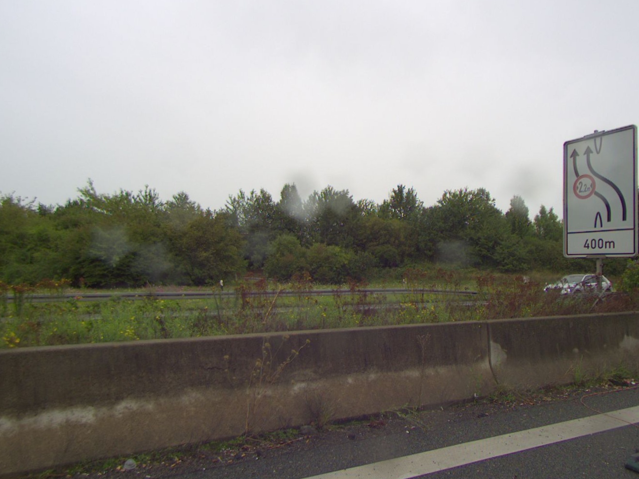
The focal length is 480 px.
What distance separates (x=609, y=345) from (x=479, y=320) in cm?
248

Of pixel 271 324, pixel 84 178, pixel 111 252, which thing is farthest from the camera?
pixel 84 178

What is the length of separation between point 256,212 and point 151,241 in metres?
35.3

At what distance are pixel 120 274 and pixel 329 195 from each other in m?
35.6

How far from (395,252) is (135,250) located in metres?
37.5

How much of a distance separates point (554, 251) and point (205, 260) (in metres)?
29.8

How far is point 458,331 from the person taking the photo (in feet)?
16.9

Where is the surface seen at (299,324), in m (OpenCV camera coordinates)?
(-0.21, 0.84, 4.85)

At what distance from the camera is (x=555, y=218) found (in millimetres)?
8608

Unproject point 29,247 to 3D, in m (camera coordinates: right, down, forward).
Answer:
(-20.86, 0.56, 34.07)

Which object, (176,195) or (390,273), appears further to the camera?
(176,195)

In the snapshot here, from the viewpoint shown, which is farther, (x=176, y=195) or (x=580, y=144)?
(x=176, y=195)

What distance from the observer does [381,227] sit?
62880 mm

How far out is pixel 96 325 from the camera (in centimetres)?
394

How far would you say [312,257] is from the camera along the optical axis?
40137mm

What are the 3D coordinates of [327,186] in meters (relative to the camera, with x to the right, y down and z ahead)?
(1.09, -7.00, 65.88)

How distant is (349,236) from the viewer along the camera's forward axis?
62.6 meters

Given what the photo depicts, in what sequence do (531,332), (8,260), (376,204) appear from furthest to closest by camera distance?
1. (376,204)
2. (8,260)
3. (531,332)

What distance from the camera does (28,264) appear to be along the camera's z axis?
32404 mm

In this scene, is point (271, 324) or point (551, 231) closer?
point (271, 324)

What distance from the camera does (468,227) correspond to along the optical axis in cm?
6227

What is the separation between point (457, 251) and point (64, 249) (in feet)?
151

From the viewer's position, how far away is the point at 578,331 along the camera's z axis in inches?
242
